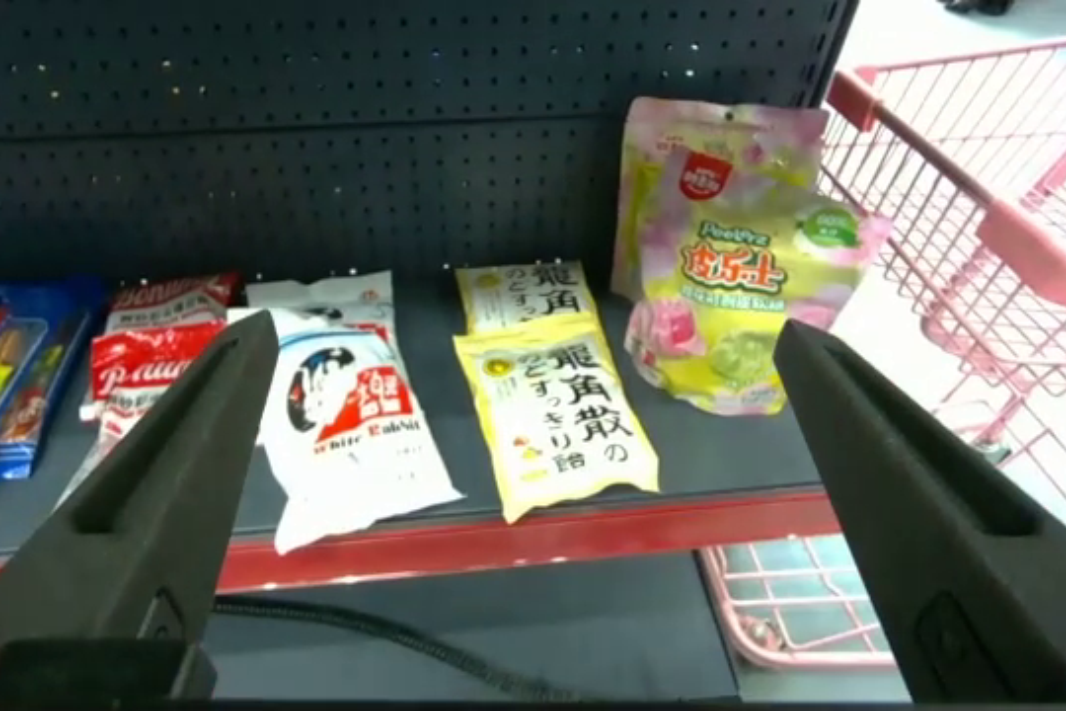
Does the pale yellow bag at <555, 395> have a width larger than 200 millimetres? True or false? false
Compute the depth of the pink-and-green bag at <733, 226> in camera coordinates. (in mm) 471 millimetres from the camera.
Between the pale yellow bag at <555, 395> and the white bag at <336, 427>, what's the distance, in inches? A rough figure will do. The distance is about 7 inches.
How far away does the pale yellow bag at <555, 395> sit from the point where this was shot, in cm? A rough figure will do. Estimated at 52 centimetres.
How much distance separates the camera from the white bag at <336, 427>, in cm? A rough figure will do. I'd say 48 centimetres.
